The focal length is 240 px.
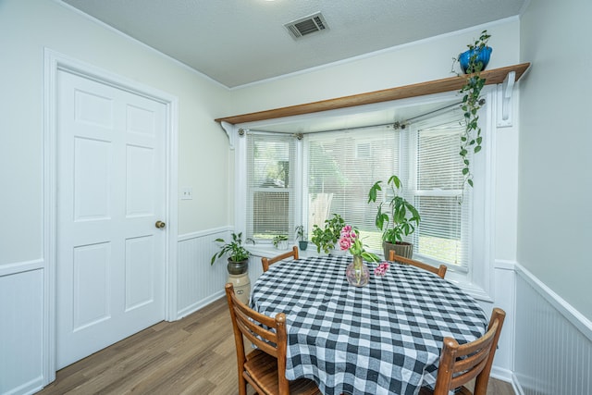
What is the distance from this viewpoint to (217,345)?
198cm

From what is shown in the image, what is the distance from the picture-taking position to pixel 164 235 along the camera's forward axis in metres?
2.30

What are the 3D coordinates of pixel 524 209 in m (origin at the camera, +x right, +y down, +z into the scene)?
(1.48, 0.08, 1.53)

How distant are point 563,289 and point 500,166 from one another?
2.95ft

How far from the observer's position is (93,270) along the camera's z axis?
1835 mm

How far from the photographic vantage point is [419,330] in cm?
90

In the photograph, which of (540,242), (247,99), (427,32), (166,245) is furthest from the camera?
(247,99)

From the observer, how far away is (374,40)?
6.39 ft

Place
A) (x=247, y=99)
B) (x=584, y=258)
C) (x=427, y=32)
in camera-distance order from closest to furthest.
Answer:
(x=584, y=258) < (x=427, y=32) < (x=247, y=99)

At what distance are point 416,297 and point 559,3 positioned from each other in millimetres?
1634

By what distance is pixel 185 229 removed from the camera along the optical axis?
2410 millimetres

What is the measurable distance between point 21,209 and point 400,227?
2.79 meters

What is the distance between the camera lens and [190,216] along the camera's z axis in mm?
2455

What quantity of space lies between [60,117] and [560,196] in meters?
3.00

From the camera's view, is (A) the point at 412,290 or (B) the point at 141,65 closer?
(A) the point at 412,290

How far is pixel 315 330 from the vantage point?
2.97 ft

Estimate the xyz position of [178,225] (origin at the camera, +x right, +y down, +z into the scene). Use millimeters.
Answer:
(-1160, 273, 2322)

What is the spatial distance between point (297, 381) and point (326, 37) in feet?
7.53

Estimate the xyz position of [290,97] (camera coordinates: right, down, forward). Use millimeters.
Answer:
(-54, -1063, 2514)

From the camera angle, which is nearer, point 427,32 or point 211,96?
point 427,32

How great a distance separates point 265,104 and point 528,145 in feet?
7.48

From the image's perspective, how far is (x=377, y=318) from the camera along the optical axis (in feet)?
3.23
